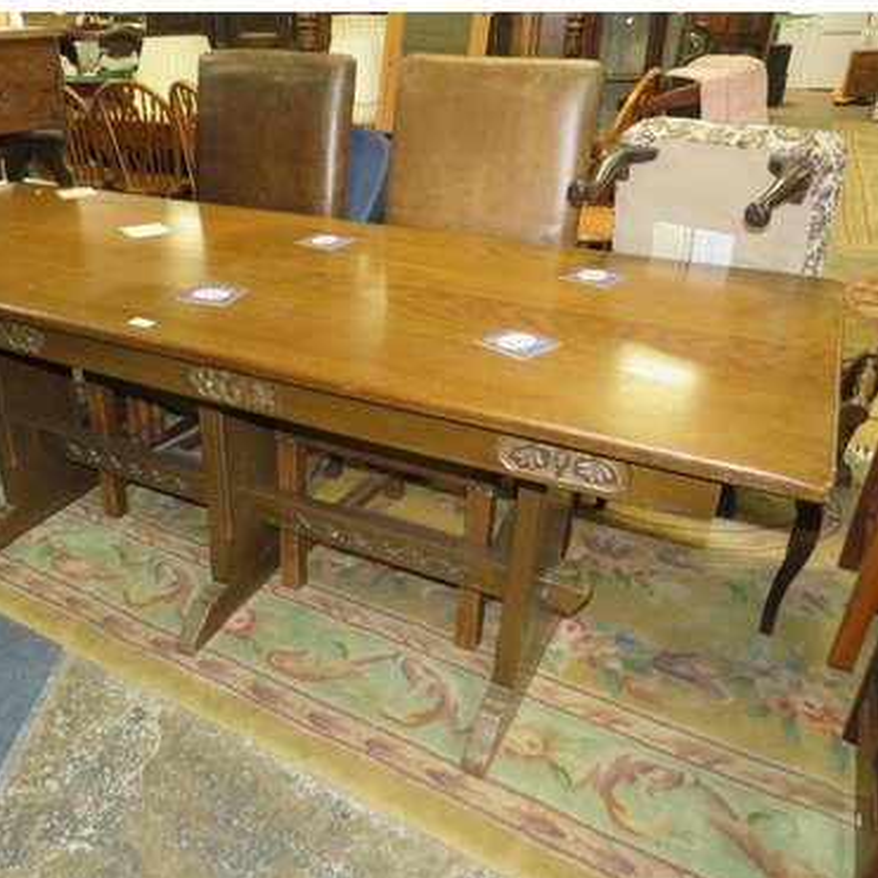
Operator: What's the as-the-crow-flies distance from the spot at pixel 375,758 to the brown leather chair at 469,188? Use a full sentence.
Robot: From the spot at pixel 375,758 to the brown leather chair at 469,188 it is 1.08 meters.
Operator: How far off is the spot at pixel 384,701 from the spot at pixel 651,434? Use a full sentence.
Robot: The Euclidean distance from the spot at pixel 651,434 to the spot at pixel 384,701 measures 0.82 meters.
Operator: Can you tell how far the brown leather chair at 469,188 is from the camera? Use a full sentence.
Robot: The brown leather chair at 469,188 is at a depth of 2.23 meters.
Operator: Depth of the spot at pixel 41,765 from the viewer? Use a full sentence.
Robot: The range from the camera to the spot at pixel 41,765 is 1.92 meters.
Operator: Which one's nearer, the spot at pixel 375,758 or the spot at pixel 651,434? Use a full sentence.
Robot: Depth-wise, of the spot at pixel 375,758 and the spot at pixel 651,434, the nearer is the spot at pixel 651,434.
